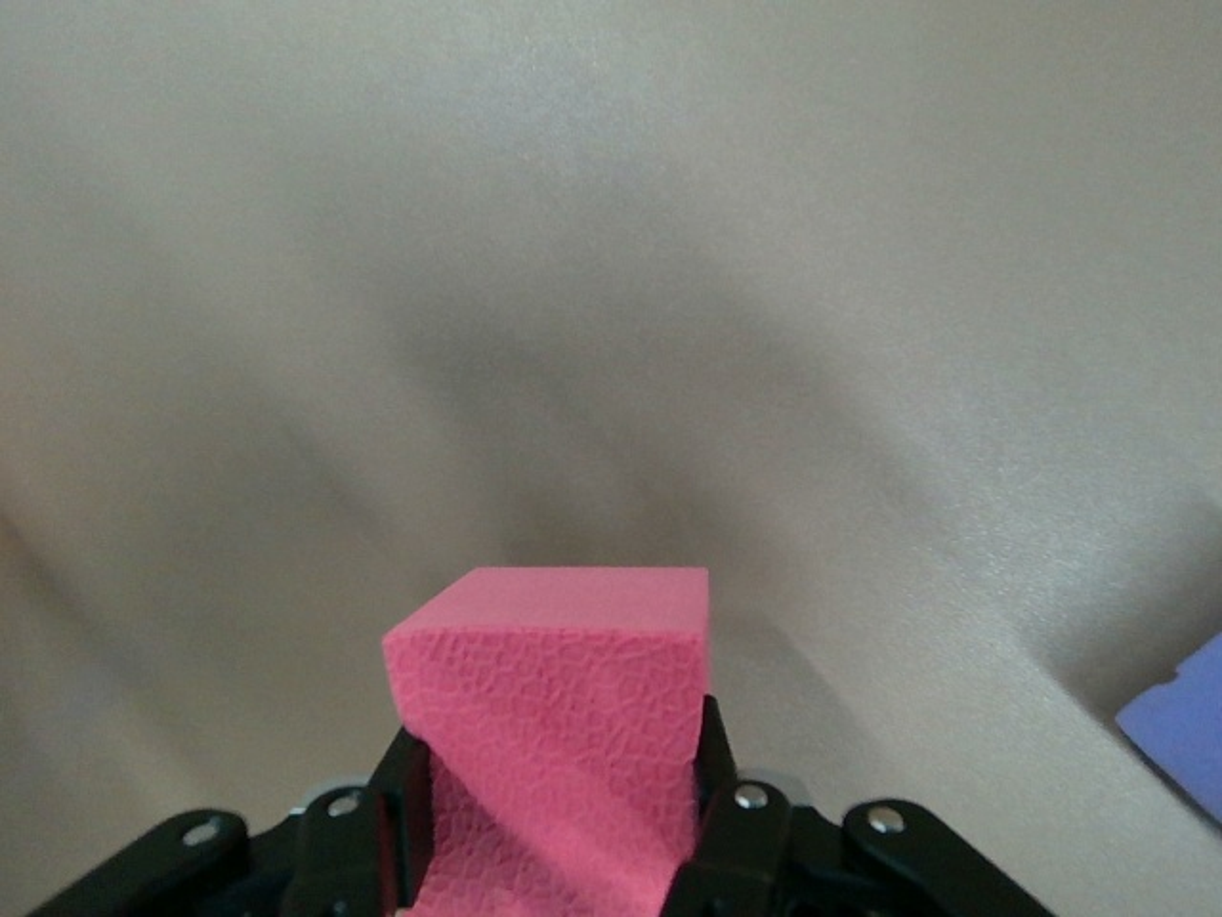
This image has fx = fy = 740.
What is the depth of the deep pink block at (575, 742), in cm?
13.6
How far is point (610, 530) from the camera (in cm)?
22.8
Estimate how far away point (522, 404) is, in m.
0.23
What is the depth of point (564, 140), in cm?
22.8
